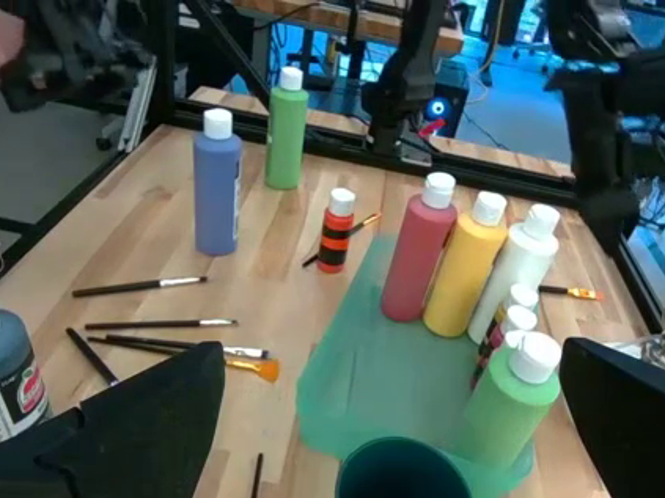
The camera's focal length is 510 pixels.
Input: Distance between end-effector fingertips and the pink paint bottle at [431, 214] (cm)? Round it.
Output: 38 cm.
Input: Distance between end-effector fingertips and the yellow bottle at [477, 238] (cm)? Round it.
Output: 38 cm.
